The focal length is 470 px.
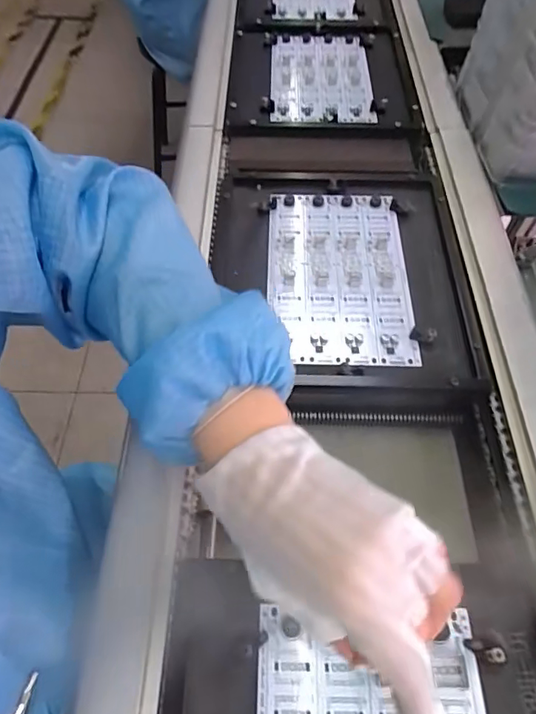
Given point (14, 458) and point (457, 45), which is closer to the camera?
point (14, 458)

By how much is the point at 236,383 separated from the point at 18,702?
221mm

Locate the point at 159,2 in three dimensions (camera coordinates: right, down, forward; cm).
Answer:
(-26.7, -86.8, 116.2)

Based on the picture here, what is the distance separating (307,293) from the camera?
43.9 centimetres

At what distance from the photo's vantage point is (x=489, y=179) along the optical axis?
0.524 m

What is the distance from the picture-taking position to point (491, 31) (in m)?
0.543

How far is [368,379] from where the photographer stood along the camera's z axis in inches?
15.05

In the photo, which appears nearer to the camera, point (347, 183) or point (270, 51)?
point (347, 183)

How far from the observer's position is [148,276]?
28.1cm

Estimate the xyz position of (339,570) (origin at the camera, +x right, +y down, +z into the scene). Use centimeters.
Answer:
(3.0, 9.0, 20.0)

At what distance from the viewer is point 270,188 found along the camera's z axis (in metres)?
0.517

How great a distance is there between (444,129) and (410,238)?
7.34 inches

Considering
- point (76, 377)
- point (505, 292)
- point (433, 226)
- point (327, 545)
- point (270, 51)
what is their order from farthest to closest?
point (76, 377)
point (270, 51)
point (433, 226)
point (505, 292)
point (327, 545)

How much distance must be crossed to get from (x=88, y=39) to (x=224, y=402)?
8.765 ft

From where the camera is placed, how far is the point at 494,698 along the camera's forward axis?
0.276 meters

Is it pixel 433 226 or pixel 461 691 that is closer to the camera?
pixel 461 691

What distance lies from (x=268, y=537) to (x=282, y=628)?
0.367 ft

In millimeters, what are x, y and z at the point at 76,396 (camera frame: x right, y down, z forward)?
(-504, 104, 1247)

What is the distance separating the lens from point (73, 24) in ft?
7.585

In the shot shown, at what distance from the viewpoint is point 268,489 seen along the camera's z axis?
22.7 cm

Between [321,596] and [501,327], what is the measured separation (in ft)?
1.005

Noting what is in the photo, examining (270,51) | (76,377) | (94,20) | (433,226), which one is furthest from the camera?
(94,20)

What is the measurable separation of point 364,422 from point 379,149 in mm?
509
